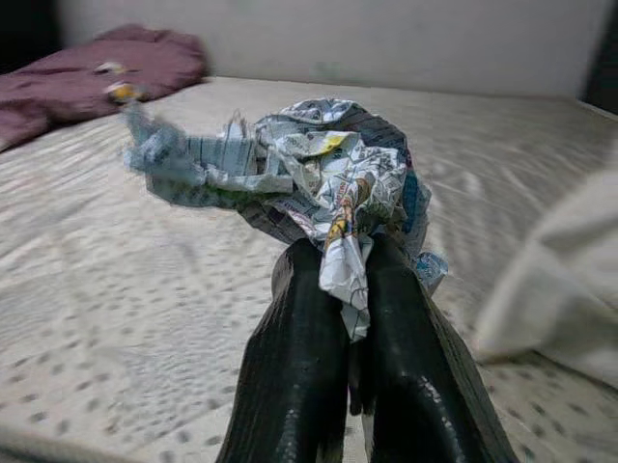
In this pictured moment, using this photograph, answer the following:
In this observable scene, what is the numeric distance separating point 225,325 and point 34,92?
3.022ft

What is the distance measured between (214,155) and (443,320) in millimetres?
64

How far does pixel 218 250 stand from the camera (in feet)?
1.285

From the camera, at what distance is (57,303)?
31.5cm

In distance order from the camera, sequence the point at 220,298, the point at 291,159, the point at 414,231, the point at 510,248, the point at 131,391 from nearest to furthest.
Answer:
the point at 291,159 < the point at 414,231 < the point at 131,391 < the point at 220,298 < the point at 510,248

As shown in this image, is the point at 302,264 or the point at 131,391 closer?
the point at 302,264

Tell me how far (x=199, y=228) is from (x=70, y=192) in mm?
208

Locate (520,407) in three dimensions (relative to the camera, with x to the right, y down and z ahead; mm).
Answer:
(131, 109, 241)

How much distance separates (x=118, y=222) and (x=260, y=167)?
39.5cm

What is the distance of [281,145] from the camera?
10.0cm

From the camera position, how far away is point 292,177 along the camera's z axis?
0.313ft

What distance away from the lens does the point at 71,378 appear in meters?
0.252

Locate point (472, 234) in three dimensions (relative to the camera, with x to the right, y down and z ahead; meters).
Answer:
(0.187, 0.006, 0.447)

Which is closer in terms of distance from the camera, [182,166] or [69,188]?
[182,166]

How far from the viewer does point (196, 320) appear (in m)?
0.301

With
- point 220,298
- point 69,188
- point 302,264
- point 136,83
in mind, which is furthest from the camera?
point 136,83

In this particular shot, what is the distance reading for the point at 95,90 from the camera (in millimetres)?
927

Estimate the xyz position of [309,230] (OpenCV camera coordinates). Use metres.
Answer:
(0.000, 0.000, 0.088)

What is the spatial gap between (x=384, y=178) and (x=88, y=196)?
501 mm

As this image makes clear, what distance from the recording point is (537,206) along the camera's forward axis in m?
0.524

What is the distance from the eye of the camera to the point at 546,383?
0.840ft

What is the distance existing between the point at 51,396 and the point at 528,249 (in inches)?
12.62

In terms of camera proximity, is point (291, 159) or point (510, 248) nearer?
point (291, 159)
